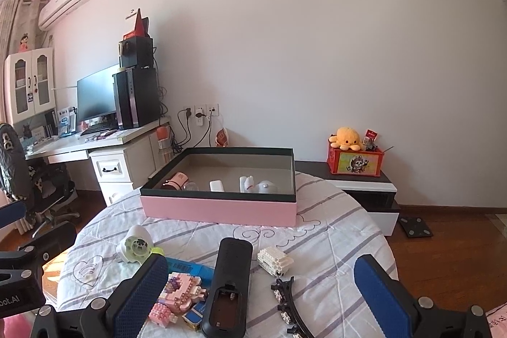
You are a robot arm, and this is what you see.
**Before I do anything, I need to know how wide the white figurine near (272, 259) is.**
The physical width of the white figurine near (272, 259) comes out to 44 mm.

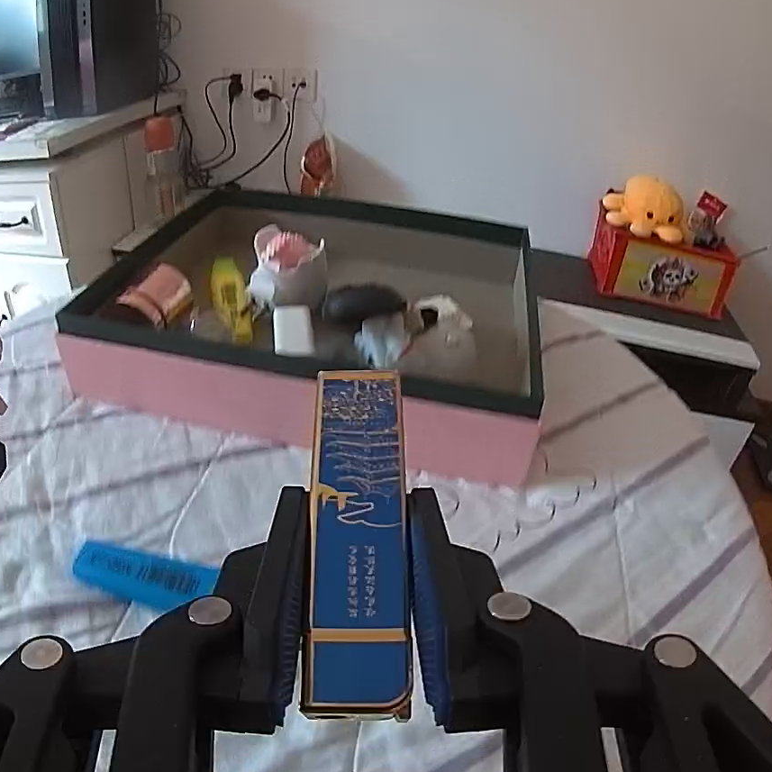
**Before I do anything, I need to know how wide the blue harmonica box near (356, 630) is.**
The physical width of the blue harmonica box near (356, 630) comes out to 18 mm.

